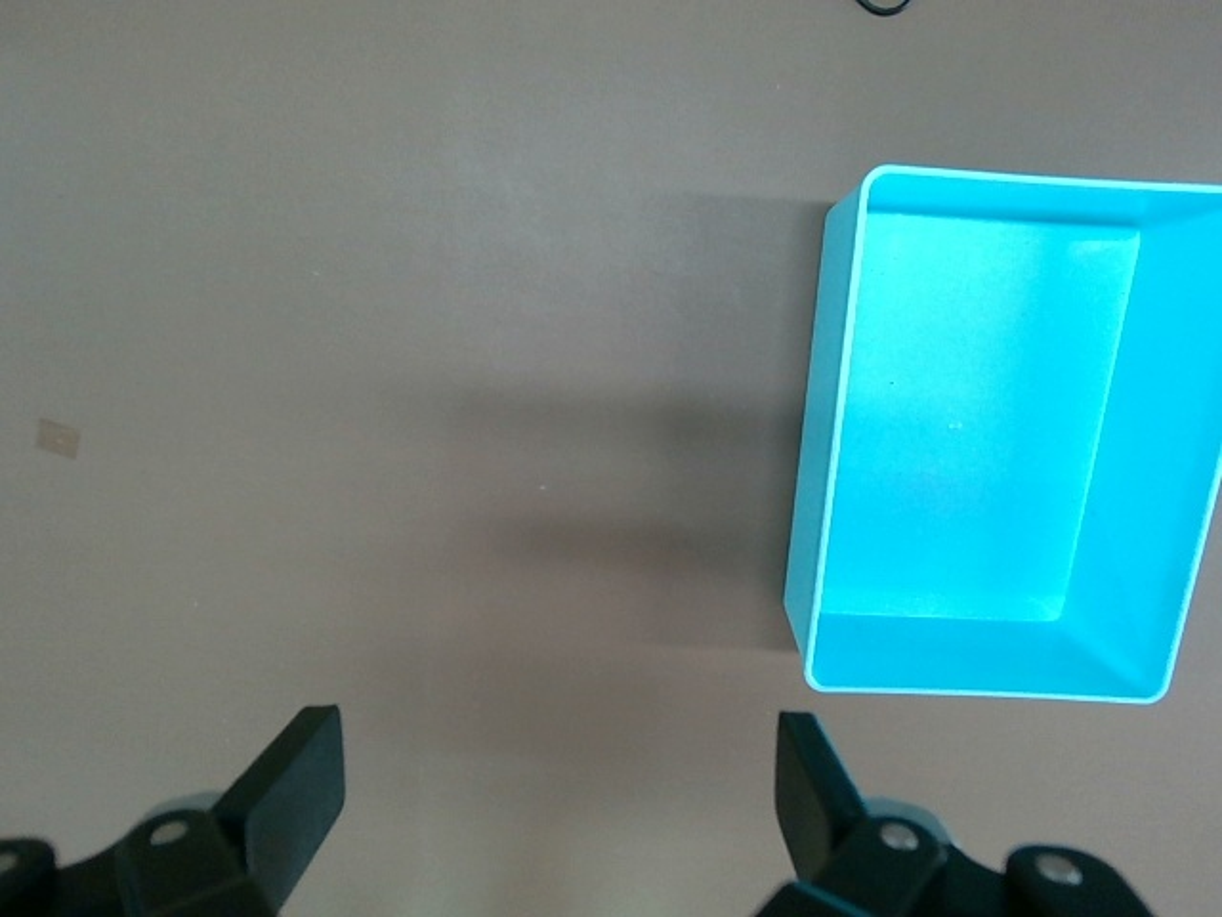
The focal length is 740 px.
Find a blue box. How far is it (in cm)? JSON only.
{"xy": [1012, 430], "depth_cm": 54.0}
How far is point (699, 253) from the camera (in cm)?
51.1
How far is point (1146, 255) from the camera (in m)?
0.503
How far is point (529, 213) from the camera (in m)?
0.504
